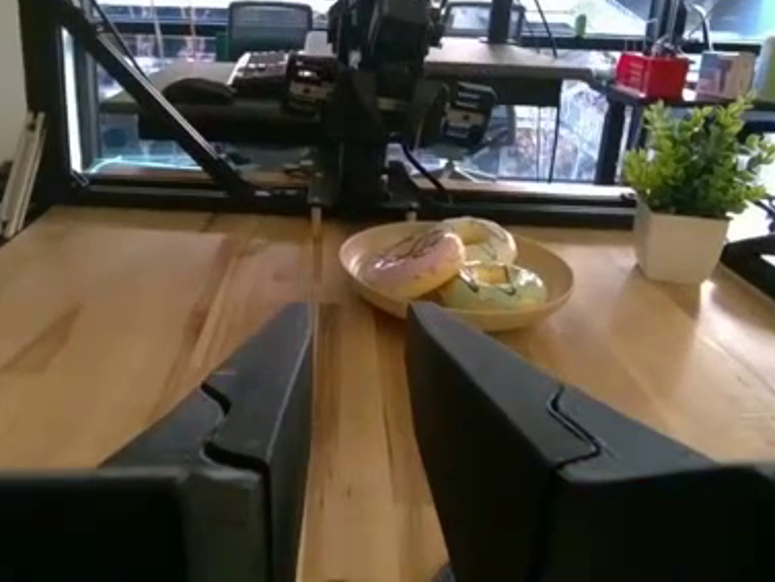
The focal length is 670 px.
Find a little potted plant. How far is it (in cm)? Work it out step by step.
Location: (693, 173)
Edge pixels: (699, 110), (707, 276)
Apparent size = √((707 - 699)² + (276 - 110)²) = 166 px
Actual size ≈ 15.3 cm
Distance = focal length × actual size / apparent size = 670 × 15.3 / 166 = 61.8 cm
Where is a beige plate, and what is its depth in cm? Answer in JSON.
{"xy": [364, 245], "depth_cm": 62.2}
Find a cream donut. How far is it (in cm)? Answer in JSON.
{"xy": [492, 249], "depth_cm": 59.7}
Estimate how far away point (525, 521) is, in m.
0.063
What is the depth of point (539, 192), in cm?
82.8
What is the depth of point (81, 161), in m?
0.782
